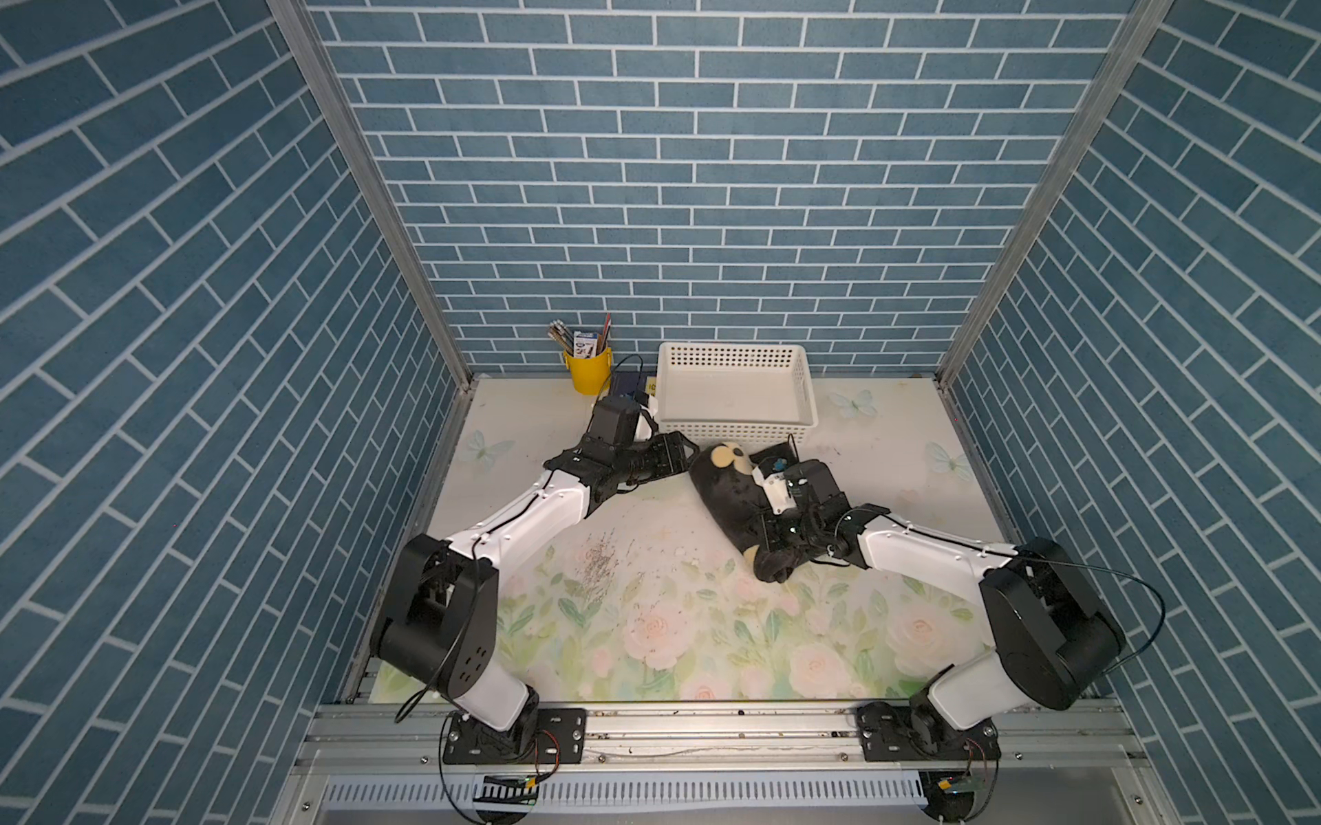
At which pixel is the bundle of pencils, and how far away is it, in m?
(556, 330), 1.074 m
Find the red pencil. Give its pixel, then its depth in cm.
(607, 322), 112.9 cm
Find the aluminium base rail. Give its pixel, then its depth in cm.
(1048, 766), 73.0 cm
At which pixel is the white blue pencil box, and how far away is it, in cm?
(585, 344), 107.1 cm
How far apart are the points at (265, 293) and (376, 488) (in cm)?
38.6
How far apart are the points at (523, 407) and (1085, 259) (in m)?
1.12
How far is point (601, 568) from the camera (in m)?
0.92
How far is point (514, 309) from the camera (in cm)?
111.5
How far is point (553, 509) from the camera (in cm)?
57.0
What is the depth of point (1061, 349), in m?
0.89
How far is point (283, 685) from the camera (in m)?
0.71
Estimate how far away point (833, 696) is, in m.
0.79
